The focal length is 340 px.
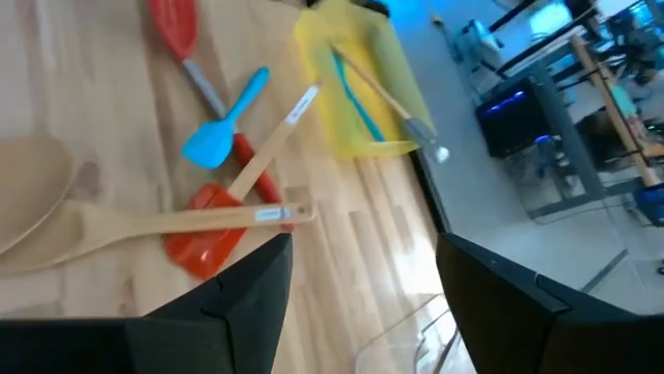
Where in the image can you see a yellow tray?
(353, 94)

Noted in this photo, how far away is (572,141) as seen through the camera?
2652 millimetres

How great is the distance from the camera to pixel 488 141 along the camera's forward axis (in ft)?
9.743

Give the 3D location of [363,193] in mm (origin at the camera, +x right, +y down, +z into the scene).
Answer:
(38, 10, 512)

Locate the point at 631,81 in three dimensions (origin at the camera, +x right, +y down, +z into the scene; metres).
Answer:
(2.564, -0.923, 2.916)

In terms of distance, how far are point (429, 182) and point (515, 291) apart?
0.544 meters

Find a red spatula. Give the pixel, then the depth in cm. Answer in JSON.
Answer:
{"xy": [208, 244], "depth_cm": 33.1}

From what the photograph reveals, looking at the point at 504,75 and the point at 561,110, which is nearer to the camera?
the point at 561,110

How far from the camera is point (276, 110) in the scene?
0.464 m

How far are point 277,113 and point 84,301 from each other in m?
0.300

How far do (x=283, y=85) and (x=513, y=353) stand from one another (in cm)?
47.2

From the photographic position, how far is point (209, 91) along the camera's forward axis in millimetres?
389

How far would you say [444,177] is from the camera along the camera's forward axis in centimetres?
239.3

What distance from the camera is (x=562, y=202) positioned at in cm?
291.9

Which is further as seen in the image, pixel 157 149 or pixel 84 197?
pixel 157 149

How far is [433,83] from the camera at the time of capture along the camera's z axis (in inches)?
109.55

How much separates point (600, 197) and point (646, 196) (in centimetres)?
306.3

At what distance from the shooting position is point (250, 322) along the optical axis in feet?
0.221

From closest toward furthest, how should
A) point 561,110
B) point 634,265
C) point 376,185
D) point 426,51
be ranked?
point 376,185
point 561,110
point 426,51
point 634,265
